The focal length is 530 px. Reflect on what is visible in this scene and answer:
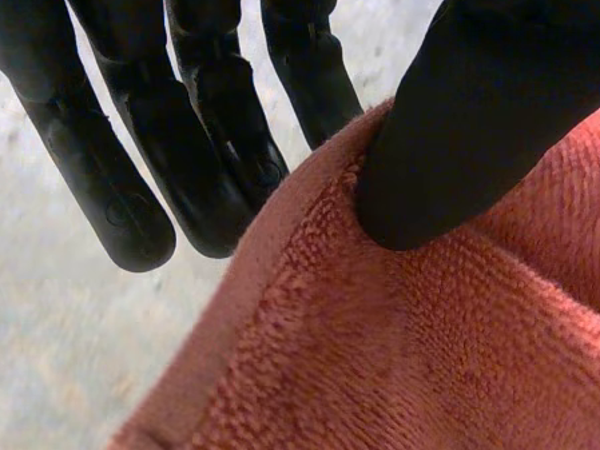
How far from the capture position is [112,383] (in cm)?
65.1

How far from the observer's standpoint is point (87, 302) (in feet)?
2.200

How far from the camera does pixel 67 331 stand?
2.150 feet

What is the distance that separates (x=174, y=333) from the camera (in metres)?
0.686

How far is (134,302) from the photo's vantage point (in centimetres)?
68.4

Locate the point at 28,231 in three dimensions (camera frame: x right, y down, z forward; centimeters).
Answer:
(-35.8, 0.9, 67.7)

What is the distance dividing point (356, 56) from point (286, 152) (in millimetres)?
208

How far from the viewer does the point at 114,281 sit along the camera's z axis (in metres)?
0.686

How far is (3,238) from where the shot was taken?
2.191ft

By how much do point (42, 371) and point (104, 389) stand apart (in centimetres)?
8.1

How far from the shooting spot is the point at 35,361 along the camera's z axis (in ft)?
2.091

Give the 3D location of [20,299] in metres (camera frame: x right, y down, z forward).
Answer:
(-0.359, 0.096, 0.652)

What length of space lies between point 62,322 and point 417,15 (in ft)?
2.435

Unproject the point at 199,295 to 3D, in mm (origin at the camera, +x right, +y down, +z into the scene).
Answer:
(-137, 97, 707)

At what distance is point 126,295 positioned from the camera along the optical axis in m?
0.684

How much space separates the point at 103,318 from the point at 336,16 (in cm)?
59.4
